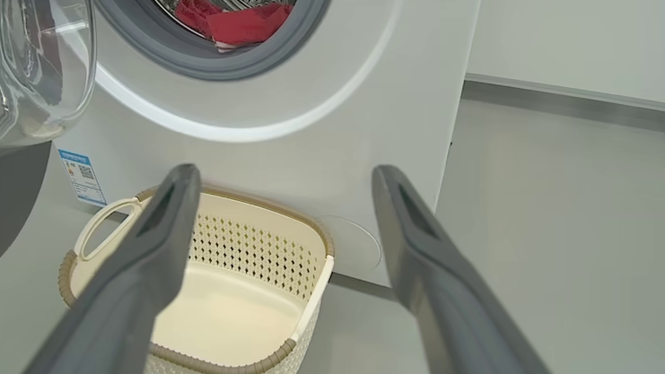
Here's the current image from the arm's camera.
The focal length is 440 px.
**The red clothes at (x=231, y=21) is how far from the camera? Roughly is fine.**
about 51cm

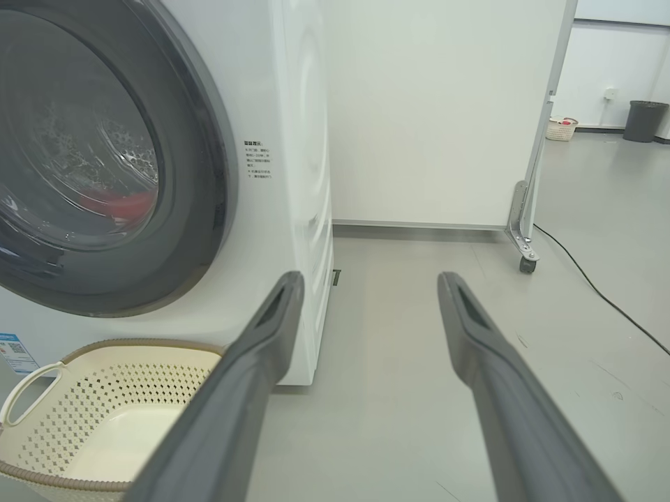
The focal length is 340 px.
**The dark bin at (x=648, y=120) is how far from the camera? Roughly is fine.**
about 226cm

